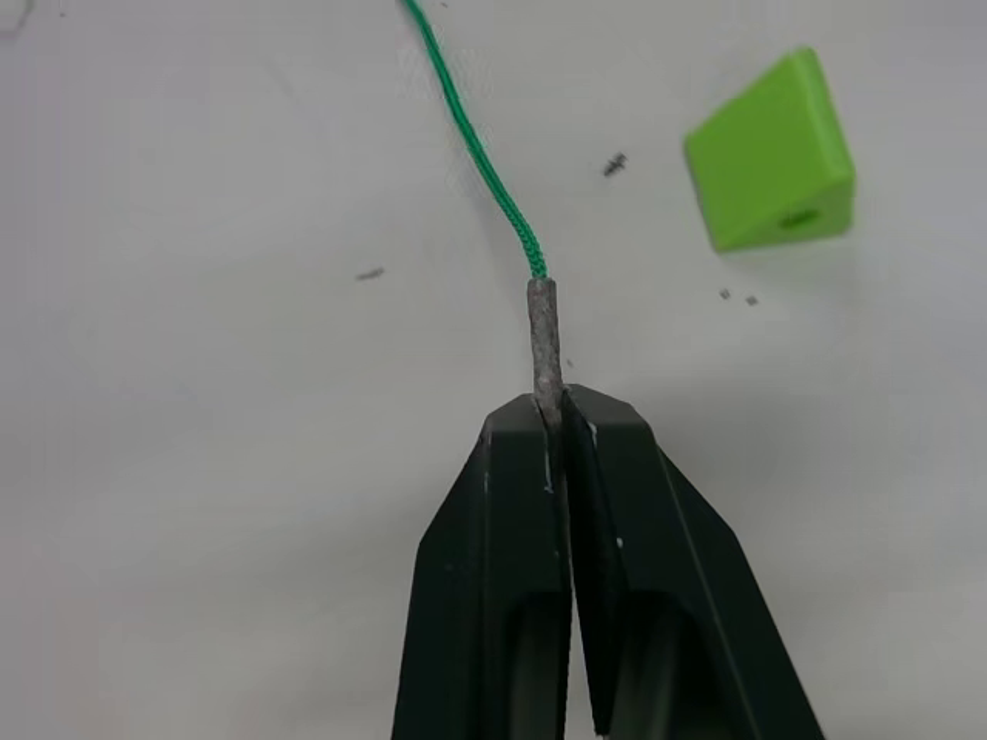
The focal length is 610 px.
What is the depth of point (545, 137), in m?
0.14
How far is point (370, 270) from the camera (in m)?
0.13
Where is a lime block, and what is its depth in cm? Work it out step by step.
Location: (771, 153)
Edges: (745, 89), (795, 241)
Size in the image = sqrt((795 - 745)^2 + (241 - 89)^2) = 160 px
Real size: about 3.5 cm
Depth = focal length * real size / size in the image = 610 * 3.5 / 160 = 13.3 cm
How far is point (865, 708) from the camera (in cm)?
10.6
